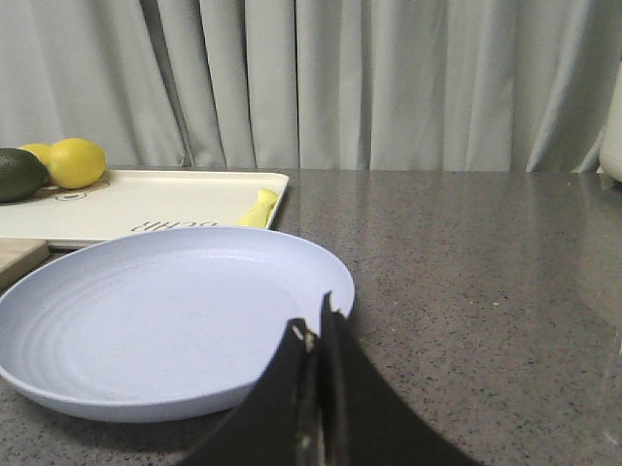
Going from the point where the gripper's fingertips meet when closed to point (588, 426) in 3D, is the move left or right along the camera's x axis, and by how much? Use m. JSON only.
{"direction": "right", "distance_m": 0.136}

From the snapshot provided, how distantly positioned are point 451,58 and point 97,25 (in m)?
0.521

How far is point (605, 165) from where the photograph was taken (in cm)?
64.1

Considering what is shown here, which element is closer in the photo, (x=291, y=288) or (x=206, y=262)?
(x=291, y=288)

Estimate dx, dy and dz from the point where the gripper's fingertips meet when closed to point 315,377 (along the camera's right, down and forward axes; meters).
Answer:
(-0.002, -0.003, -0.027)

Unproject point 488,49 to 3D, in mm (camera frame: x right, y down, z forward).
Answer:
(248, -237, 664)

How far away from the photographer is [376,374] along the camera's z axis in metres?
0.085

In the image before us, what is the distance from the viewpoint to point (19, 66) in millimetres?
747

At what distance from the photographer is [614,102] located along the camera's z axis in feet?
2.038

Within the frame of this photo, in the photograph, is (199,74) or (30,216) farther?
(199,74)

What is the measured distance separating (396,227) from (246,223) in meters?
0.157

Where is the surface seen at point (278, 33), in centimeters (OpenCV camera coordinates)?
(-4.3, -27.2, 69.4)

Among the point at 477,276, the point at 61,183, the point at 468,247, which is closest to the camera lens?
the point at 477,276

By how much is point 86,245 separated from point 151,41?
39.0 cm

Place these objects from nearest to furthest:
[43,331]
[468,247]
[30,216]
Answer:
[43,331] < [468,247] < [30,216]

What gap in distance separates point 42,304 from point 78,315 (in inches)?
0.94

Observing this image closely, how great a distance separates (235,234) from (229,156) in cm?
38.8

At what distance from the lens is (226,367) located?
0.918ft

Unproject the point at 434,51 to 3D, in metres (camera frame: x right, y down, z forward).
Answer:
(0.182, -0.244, 0.691)

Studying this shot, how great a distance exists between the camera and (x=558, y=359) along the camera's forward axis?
28.9cm

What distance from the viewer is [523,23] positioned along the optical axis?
65.9cm

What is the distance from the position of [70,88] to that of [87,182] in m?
0.213

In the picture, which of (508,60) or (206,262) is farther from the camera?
(508,60)

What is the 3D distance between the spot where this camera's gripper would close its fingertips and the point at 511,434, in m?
0.167

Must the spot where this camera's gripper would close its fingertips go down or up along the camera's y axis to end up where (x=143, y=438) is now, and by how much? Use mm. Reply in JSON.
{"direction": "down", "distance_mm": 74}

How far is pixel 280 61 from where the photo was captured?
709mm

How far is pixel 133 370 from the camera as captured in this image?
0.279 meters
